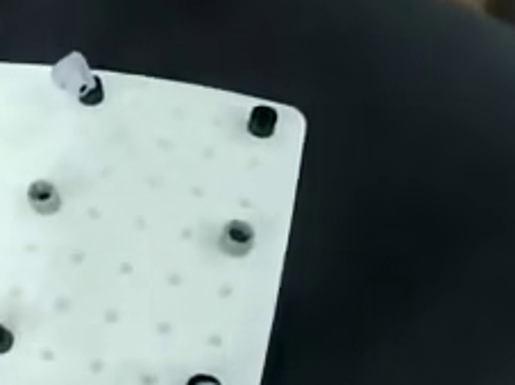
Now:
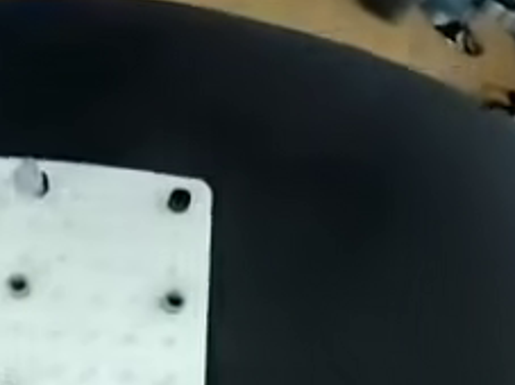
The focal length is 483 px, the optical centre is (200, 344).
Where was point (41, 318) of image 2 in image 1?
[66, 239]
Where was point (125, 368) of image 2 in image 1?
[162, 316]
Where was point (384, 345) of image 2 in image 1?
[507, 343]
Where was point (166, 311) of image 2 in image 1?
[228, 251]
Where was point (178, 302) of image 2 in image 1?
[244, 240]
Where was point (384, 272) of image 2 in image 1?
[512, 253]
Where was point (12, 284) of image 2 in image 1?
[35, 194]
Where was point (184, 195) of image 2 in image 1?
[270, 116]
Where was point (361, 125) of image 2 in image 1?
[489, 85]
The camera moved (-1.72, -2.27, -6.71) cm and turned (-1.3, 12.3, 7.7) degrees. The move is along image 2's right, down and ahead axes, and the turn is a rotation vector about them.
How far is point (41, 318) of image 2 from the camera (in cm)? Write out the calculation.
Match in image 1: (66, 239)
Lens distortion: too large to triangulate
Depth ~ 23.7 cm
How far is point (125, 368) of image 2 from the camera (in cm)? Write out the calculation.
Match in image 1: (162, 316)
Lens distortion: small
Corrected for the turn = (162, 316) rotated by (1.3, -12.3, -7.7) degrees = (50, 316)
Parallax in x = 50 - 125 = -75 px
Pixels from centre = 50 - 200 = -150 px
Depth = (focal length * move right - pixels from centre * move ahead) / parallax = (483 * (-1.72) - (-150) * (-6.71)) / (-75) = (-830.76 - 1006.5) / (-75) = -1837.26 / (-75) = 24.5 cm
